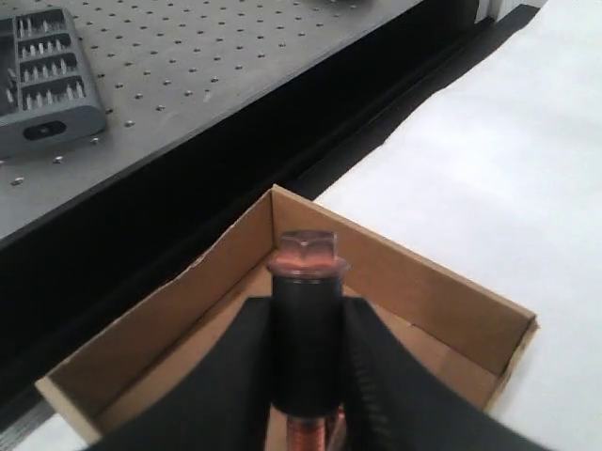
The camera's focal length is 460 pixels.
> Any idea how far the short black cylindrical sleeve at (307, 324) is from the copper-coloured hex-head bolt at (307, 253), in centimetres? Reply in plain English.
Looks like 1.6 cm.
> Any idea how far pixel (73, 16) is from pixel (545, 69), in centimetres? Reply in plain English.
Looks like 43.4 cm.
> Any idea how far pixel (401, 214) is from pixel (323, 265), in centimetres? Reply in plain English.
Looks like 21.5 cm.
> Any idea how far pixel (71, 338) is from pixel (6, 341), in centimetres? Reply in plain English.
Looks like 3.3 cm.
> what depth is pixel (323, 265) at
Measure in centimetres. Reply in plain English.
10.4 cm from the camera.
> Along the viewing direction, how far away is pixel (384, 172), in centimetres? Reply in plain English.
It's 34.1 cm away.
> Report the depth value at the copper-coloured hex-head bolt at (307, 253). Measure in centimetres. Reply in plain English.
10.6 cm, roughly.
